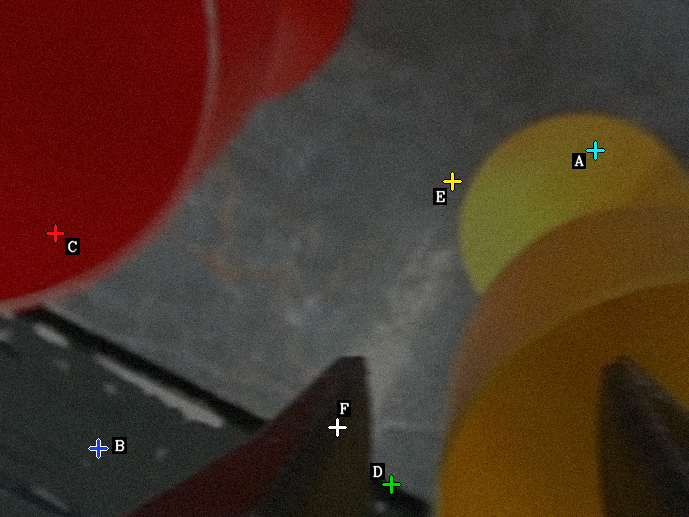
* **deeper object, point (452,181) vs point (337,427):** Point (452,181).
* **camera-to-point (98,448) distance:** 344 mm.
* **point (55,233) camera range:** 162 mm.
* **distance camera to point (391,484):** 340 mm.
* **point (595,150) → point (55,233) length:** 180 mm.
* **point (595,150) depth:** 292 mm.
